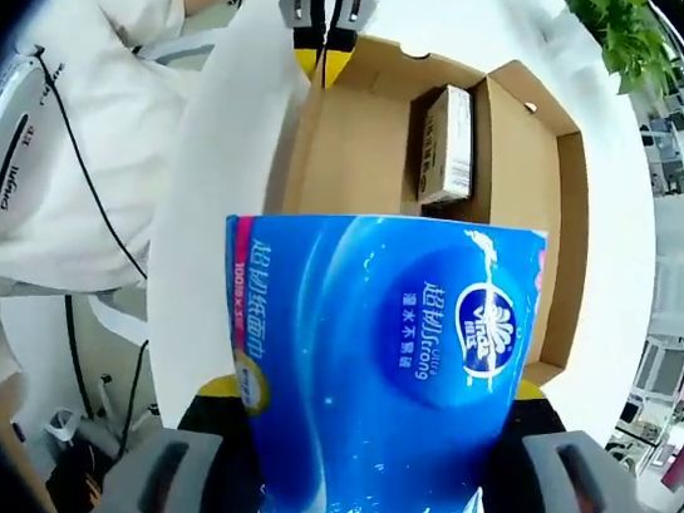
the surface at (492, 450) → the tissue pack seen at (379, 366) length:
50 millimetres.
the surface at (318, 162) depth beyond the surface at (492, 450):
201 millimetres.
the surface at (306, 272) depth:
59 millimetres.
